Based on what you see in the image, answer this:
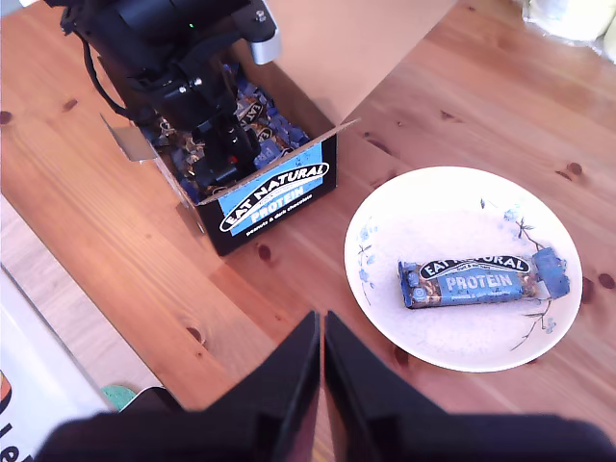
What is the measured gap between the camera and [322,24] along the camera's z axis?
0.419 metres

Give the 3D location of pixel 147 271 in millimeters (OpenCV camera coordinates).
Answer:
(-159, 37, 418)

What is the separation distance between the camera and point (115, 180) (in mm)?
479

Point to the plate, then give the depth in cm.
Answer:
(385, 242), 40.9 cm

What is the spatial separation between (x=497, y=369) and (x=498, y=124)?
294 millimetres

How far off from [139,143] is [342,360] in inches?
14.53

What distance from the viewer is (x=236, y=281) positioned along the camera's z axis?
408 millimetres

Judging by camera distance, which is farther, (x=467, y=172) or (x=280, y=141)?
(x=280, y=141)

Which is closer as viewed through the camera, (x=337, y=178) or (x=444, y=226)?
(x=444, y=226)

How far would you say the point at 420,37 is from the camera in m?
0.366

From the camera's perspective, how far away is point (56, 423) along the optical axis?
0.335 meters

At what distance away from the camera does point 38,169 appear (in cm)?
49.2

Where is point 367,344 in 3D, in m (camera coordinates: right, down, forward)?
(0.045, 0.095, 0.372)

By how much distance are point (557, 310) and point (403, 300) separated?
12.1cm

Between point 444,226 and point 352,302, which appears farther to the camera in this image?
point 444,226

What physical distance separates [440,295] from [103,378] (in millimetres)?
1026

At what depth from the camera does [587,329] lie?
370mm

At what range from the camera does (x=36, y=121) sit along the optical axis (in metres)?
0.534
